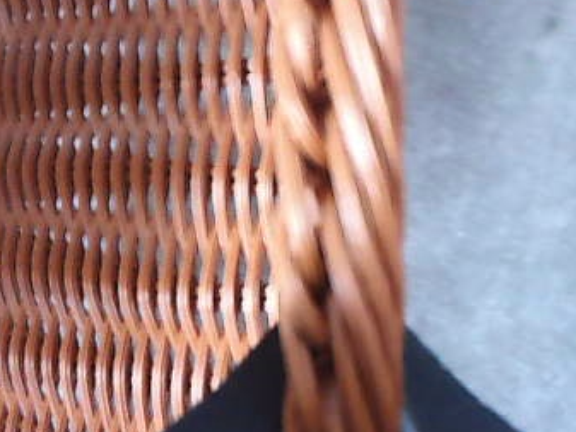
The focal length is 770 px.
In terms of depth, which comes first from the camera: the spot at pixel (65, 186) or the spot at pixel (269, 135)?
spot at pixel (269, 135)
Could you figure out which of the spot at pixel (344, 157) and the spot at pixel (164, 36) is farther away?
spot at pixel (164, 36)
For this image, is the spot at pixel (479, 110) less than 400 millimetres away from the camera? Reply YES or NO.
YES
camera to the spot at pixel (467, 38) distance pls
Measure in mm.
216
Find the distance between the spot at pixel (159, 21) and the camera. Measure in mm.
190
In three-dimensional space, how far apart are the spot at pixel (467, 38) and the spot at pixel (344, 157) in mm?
145
